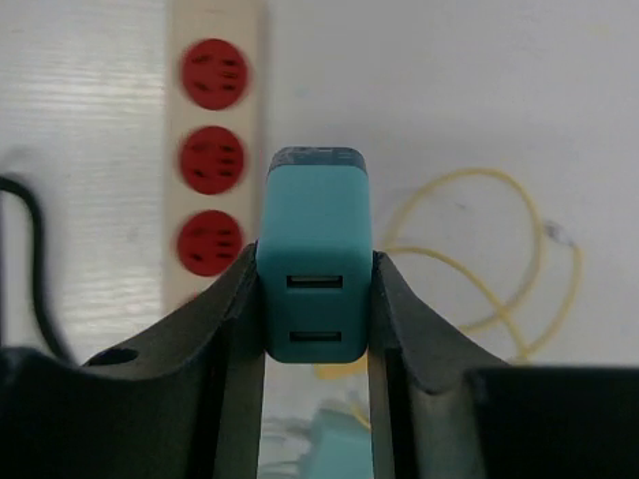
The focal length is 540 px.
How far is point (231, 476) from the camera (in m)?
0.084
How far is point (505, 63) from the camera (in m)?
0.350
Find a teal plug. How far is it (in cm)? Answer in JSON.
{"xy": [314, 276], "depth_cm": 12.0}
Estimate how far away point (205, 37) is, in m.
0.276
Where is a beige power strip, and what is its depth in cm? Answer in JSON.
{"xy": [219, 85], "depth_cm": 27.8}
